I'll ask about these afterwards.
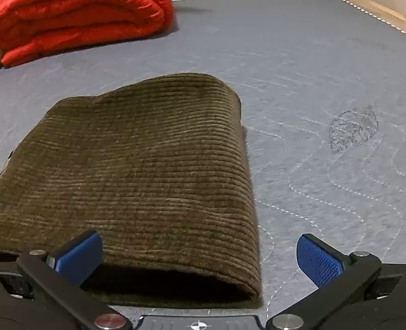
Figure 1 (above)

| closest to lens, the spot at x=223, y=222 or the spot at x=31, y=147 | spot at x=223, y=222 |
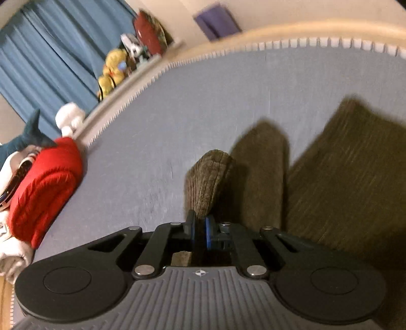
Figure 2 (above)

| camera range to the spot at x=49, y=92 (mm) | 1268 |
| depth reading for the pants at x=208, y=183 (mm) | 147 |
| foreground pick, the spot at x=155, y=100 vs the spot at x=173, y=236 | spot at x=173, y=236 |
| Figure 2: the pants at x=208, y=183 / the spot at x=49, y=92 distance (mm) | 2016 |
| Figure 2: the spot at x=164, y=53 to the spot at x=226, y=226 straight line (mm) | 1367 |
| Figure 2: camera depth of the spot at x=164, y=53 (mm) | 1127 |
